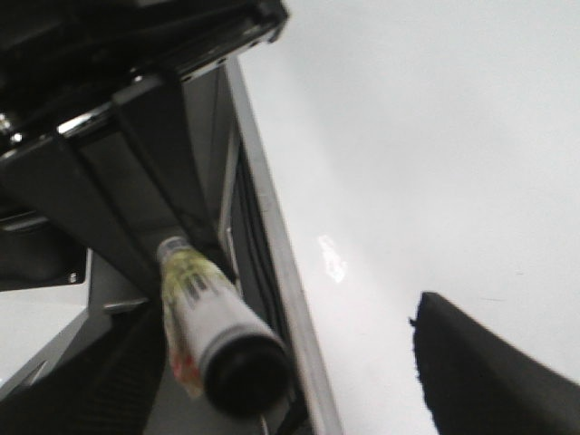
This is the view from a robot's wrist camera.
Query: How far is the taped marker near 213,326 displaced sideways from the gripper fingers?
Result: left: 0.017 m
